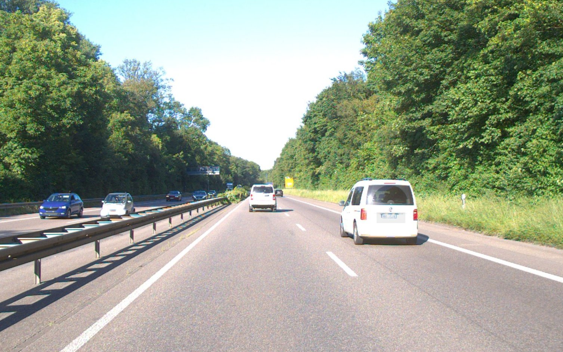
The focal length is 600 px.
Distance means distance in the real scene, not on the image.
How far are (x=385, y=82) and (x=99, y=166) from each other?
118 ft

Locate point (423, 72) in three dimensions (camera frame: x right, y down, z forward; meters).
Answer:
(8.33, -5.80, 35.59)

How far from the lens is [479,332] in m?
6.63

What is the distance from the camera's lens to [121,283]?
980cm

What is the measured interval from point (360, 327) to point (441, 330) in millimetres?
883

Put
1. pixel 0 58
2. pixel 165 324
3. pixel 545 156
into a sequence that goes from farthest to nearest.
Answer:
pixel 0 58
pixel 545 156
pixel 165 324

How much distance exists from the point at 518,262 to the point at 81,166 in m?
53.5

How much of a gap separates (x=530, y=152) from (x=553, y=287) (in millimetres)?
16588

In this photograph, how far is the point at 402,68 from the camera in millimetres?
35999

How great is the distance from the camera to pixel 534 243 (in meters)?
18.1

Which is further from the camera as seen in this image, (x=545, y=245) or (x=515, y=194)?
(x=515, y=194)

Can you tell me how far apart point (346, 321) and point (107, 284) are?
14.8 ft

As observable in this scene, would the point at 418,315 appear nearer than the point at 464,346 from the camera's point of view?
No

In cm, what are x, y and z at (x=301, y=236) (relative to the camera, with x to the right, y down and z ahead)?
(67, 191, 1996)

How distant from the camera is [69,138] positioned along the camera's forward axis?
193 ft

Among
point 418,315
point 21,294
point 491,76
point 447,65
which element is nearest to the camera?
point 418,315

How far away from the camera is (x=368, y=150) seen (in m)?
65.3

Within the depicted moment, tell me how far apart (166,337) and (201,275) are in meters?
4.44

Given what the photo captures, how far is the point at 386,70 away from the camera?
127ft

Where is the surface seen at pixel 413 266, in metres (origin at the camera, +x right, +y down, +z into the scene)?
(2.69, 1.76, 12.27)

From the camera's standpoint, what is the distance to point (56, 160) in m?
52.9

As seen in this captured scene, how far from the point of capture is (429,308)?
26.1ft

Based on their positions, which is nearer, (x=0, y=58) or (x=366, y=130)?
(x=0, y=58)
